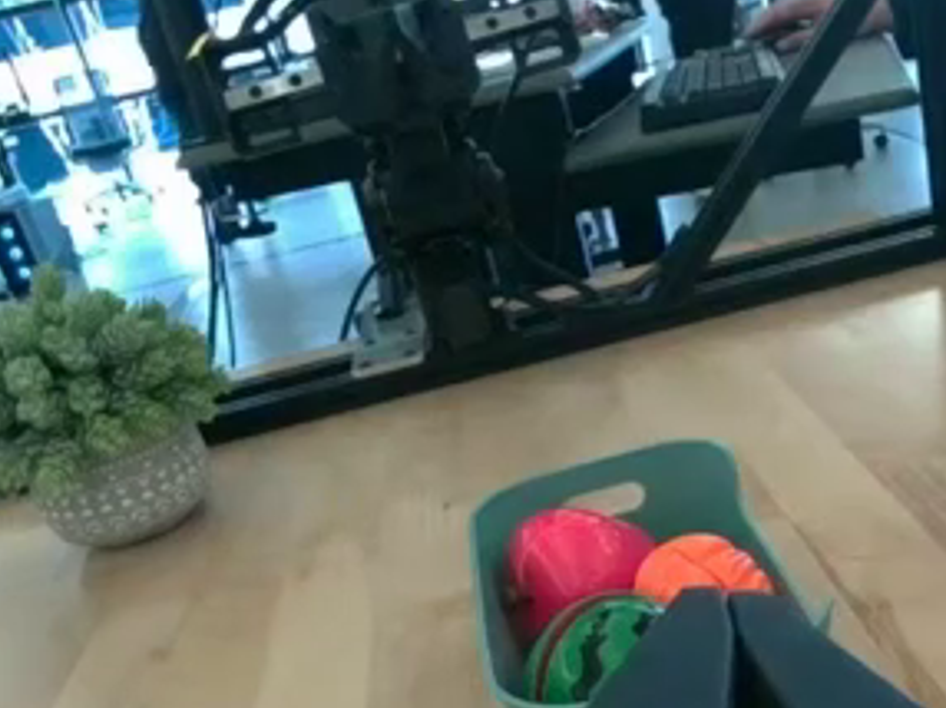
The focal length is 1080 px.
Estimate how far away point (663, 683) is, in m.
0.083
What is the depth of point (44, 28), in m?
3.946
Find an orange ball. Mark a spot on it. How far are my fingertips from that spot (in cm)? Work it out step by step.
Where the fingertips would meet: pixel (736, 648), depth ≈ 11.0 cm
Orange ball: pixel (699, 560), depth ≈ 36.3 cm
Forward = object depth - fingertip depth = 36.3 - 11.0 = 25.3 cm
Right of the fingertips ≈ 1.1 cm
Down from the fingertips ≈ 1.5 cm
Straight-line distance = sqrt(forward^2 + right^2 + down^2) = sqrt(25.3^2 + 1.1^2 + 1.5^2) = 25.4 cm
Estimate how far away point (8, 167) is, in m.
4.041
